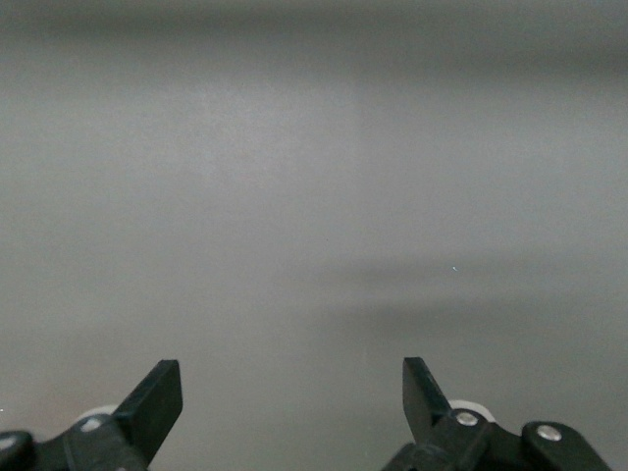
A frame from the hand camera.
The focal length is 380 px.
what is distance of pixel [90, 323] to the camera
Round it. Don't use digits.
Twenty-two inches

How far is the bare desk at pixel [314, 197] from me, looking through this camera? Round it. Don't use digits.
Twenty-one inches

What is the distance between the camera and pixel [426, 320]? Round it. Don't use digits.
Twenty-two inches

the depth at pixel [139, 136]? Round it. Don't use digits.
Twenty-one inches

Determine whether pixel [488, 423] is positioned at a distance of less than 2.9 inches from the camera. Write 1 for yes and 0 for no.
0

How far away does pixel [523, 47] sit from the point where this was shot? Round it. Don't use digits.
Twenty inches

Tell me how far it is between the bare desk at pixel [314, 197] and pixel [139, 136]. Round it. Don't use digits.
Ten inches

How much distance lies between pixel [282, 289] and pixel [488, 423], point to point? Round it. Don't use digits.
Eighteen inches

